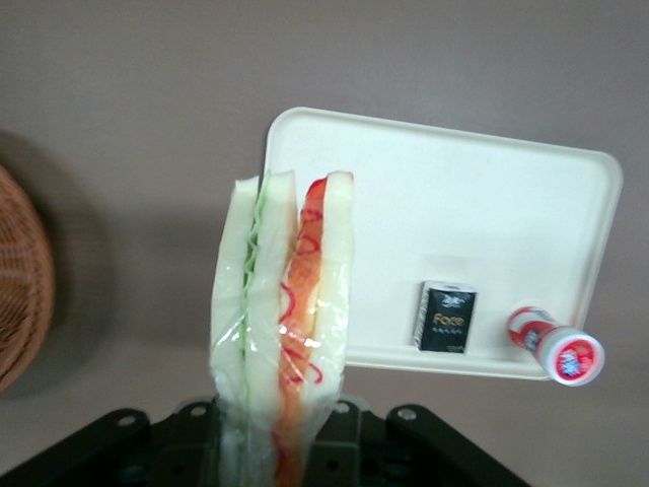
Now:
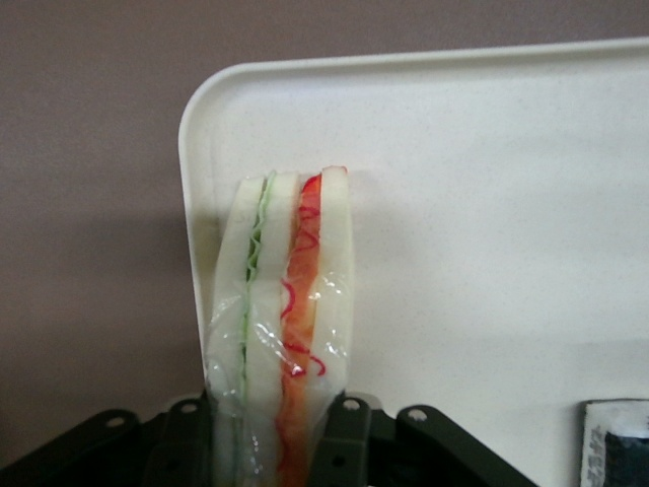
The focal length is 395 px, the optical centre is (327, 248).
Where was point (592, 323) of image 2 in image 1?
[432, 245]
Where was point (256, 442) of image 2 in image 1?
moved
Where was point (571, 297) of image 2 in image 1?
[425, 233]
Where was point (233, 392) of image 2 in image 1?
moved
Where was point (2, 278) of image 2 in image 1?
[152, 184]
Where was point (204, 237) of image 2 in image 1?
hidden
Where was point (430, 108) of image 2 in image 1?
[378, 140]
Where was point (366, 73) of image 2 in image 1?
[354, 120]
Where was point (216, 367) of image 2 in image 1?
moved
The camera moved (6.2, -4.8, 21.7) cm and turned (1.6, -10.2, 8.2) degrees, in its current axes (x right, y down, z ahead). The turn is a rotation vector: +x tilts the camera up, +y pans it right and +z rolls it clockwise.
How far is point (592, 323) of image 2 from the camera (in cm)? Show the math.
Same point in image 1: (432, 245)
Lens distortion: small
Without the rotation = (432, 245) rotated by (-1.6, 10.2, -8.2) degrees = (511, 235)
Shift in y = 235 - 323 = -88 px
Pixels from centre = 235 - 248 = -13 px
Depth = (focal length × move down - pixels from centre × move ahead) / shift = (395 × (-4.8) - (-13) × 21.7) / (-88) = (-1896 - (-282.1)) / (-88) = -1613.9 / (-88) = 18.3 cm
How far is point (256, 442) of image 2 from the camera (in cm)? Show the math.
Same point in image 1: it moved, so can't triangulate
Estimated depth ≈ 11.6 cm
